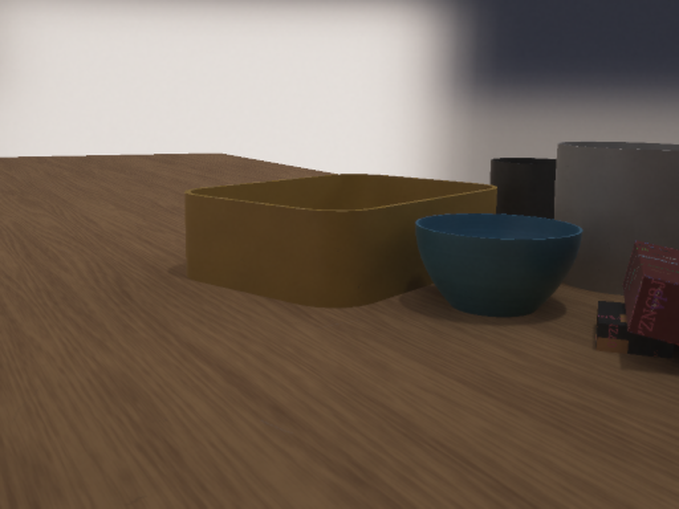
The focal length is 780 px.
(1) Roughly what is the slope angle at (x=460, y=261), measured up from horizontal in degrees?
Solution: 74
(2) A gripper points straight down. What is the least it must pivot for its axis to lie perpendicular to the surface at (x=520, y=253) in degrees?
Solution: 82
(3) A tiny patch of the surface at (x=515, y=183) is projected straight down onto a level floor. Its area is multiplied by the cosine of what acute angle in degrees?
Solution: 89
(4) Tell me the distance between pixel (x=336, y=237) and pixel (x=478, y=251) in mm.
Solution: 71
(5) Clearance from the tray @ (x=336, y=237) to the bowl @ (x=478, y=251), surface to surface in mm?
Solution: 8
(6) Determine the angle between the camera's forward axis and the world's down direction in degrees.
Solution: 79
